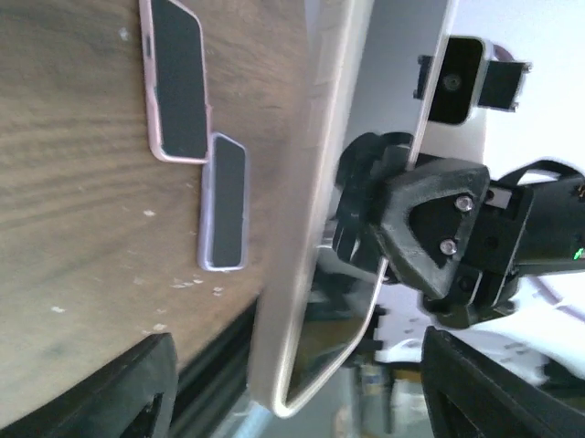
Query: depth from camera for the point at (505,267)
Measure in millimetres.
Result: About 174 mm
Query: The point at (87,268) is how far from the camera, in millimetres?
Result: About 264 mm
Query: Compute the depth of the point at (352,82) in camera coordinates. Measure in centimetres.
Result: About 7.9 cm
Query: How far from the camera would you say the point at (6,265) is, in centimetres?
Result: About 21.6 cm
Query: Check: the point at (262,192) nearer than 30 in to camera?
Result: Yes
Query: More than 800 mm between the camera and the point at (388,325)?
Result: No
